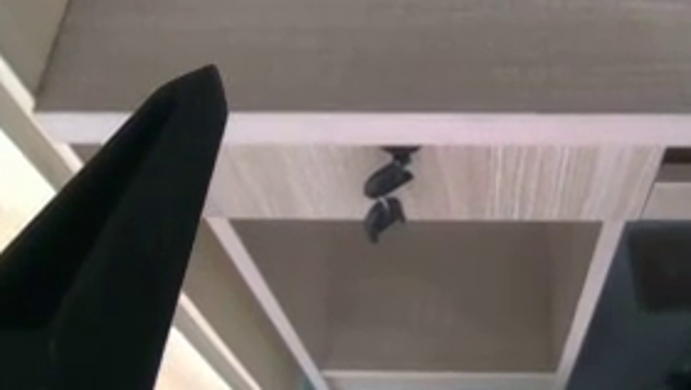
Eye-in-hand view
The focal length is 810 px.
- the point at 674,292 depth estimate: 102.6 cm
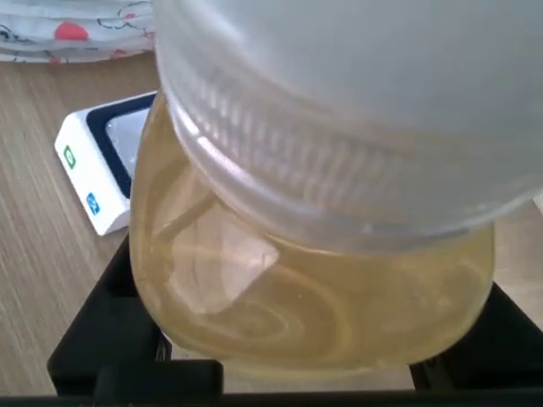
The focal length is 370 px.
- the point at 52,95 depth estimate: 33.3 cm
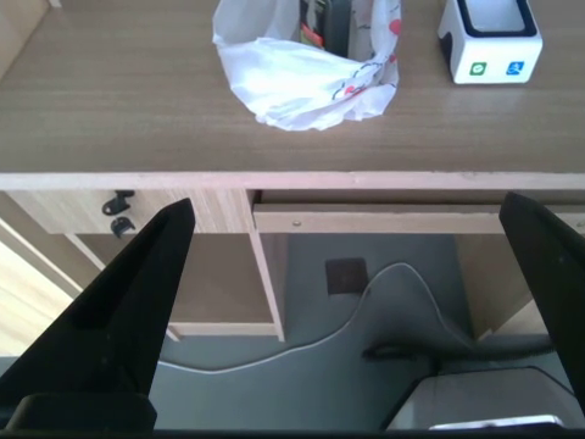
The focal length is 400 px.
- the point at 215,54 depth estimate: 54.4 cm
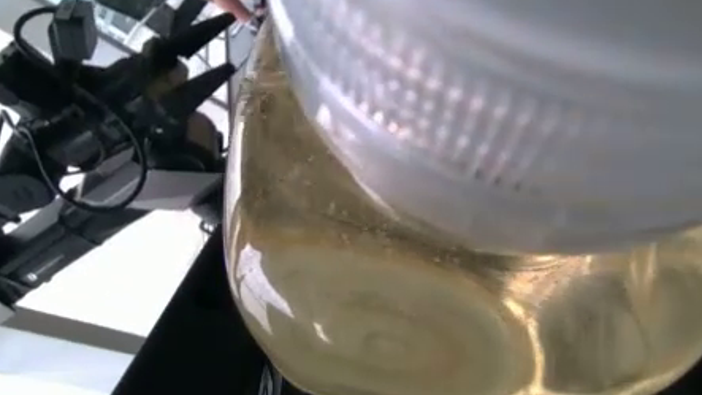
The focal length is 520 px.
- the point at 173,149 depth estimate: 58.1 cm
